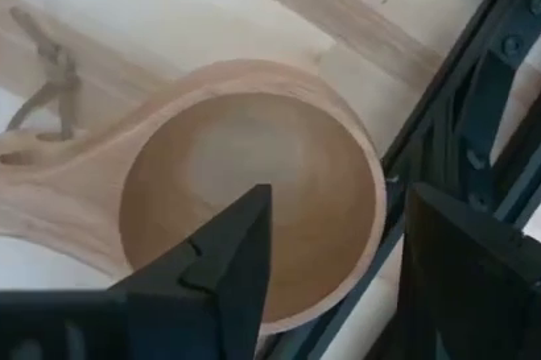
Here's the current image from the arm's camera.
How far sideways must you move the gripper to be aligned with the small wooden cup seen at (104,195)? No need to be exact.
The horizontal offset in the image from the tool tip to the small wooden cup seen at (104,195) is 3 in to the left.

